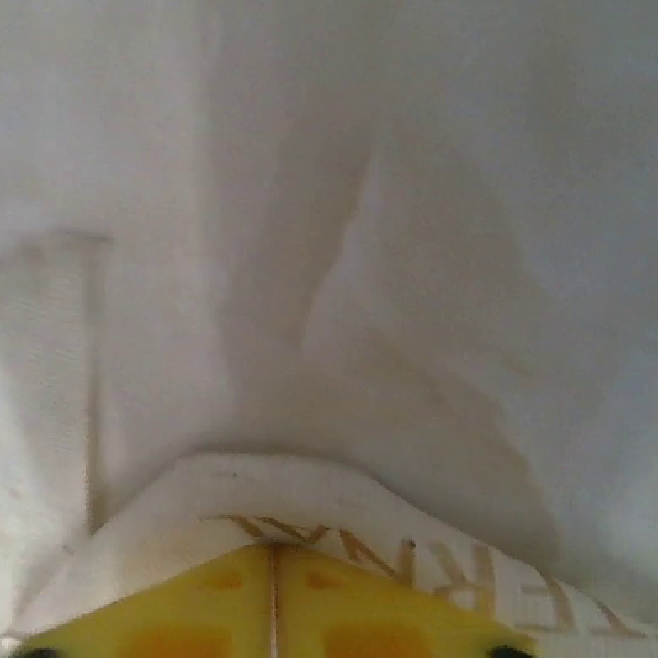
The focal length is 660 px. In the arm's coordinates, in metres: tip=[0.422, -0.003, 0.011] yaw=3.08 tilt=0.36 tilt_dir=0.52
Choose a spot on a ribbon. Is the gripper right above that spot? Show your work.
Ribbon: pixel (288, 498)
Where the gripper would land: (279, 566)
Error right in the image ≈ 0.001 m
Error up in the image ≈ 0.018 m
Image right, in the arm's axes = (cos(yaw), sin(yaw)) = (cos(3.08), sin(3.08)) = (-0.998, 0.062)
Image up, in the arm's axes = (-sin(yaw), cos(yaw)) = (-0.062, -0.998)
Move = error right * image right + error up * image up = 0.001 * (-0.998, 0.062) + 0.018 * (-0.062, -0.998) = (-0.002, -0.018) m
Goal = tip + move = (0.422, -0.003) + (-0.002, -0.018) = (0.420, -0.021) m
Distance to move = sqrt((-0.002)^2 + (-0.018)^2) = 0.018 m
Lined up (within 0.02 m)? 0.018 < 0.02, so yes
